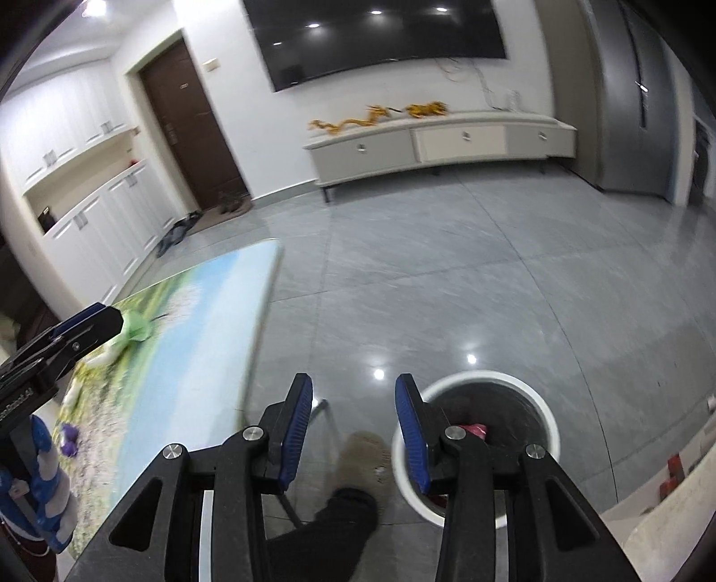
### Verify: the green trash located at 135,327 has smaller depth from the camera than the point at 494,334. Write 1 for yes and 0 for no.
1

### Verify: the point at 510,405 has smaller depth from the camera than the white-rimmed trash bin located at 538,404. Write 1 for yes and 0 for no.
0

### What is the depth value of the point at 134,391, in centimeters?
Roughly 28.2 centimeters from the viewpoint.

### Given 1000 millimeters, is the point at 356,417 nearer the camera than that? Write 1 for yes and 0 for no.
1

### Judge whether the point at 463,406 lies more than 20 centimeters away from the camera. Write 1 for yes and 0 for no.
1

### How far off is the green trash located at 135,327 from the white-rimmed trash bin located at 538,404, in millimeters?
Roughly 645 millimeters.

